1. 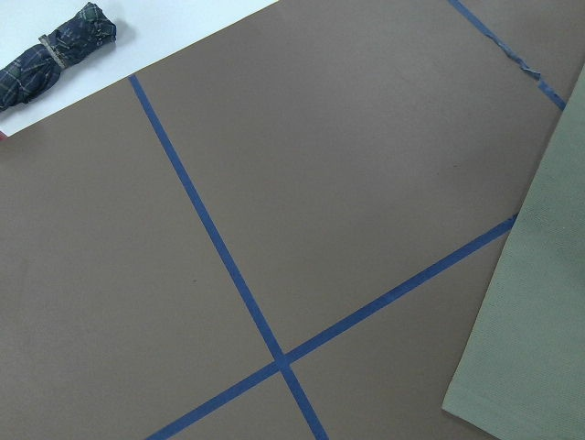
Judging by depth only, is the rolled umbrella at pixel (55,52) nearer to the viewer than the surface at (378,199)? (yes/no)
No
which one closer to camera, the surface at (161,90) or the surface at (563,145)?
The surface at (563,145)
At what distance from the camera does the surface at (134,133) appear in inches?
20.0 inches
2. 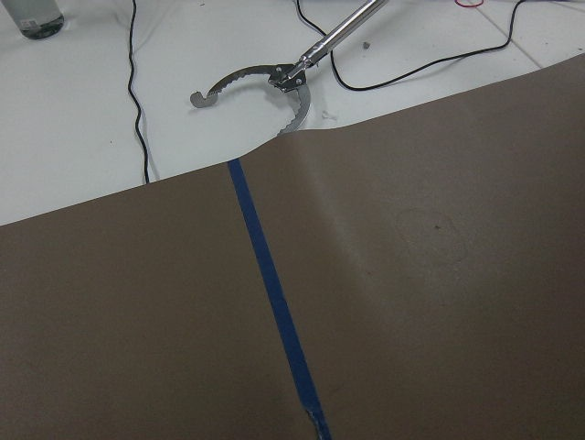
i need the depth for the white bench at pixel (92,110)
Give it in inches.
22.0 inches
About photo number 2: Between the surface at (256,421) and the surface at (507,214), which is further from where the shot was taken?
The surface at (507,214)
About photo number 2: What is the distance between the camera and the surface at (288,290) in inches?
11.0 inches
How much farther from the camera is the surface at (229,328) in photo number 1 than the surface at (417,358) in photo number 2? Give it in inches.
6.5 inches
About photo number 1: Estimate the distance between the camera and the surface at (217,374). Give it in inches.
15.7 inches
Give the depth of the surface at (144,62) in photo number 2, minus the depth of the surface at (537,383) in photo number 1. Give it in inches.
9.4 inches
